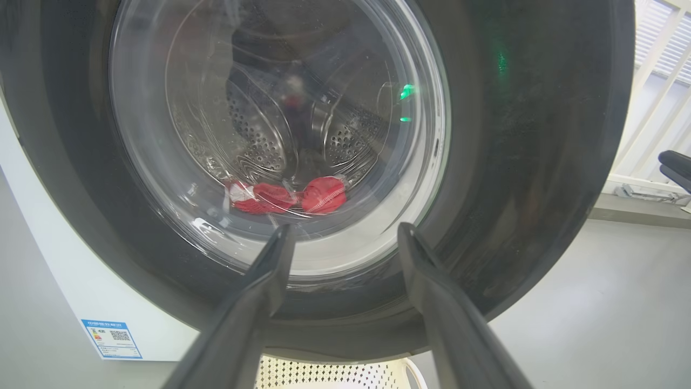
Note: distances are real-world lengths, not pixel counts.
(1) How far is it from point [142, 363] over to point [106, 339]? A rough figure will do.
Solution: 9 centimeters
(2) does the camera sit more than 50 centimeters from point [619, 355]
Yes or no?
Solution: yes
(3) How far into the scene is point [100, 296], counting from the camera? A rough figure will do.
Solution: 36 centimeters
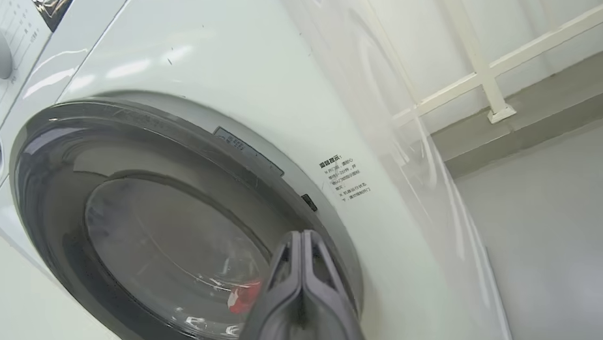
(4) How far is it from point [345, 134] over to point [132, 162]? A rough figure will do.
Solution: 20 centimeters
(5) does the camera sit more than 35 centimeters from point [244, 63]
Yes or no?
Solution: no
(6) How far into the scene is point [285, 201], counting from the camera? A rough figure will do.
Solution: 26 centimeters
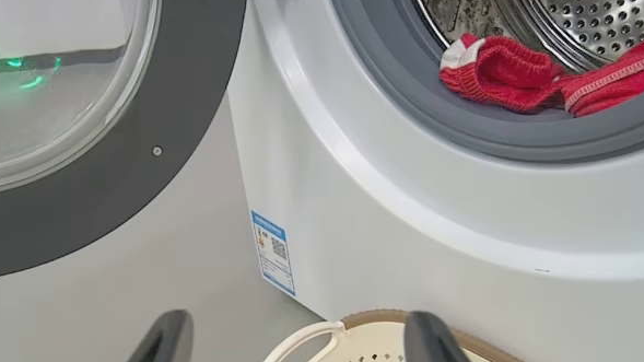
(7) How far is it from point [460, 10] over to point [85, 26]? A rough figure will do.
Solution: 44 centimeters
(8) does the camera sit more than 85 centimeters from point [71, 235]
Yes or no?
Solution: no
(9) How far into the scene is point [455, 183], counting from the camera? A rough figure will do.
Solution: 44 centimeters
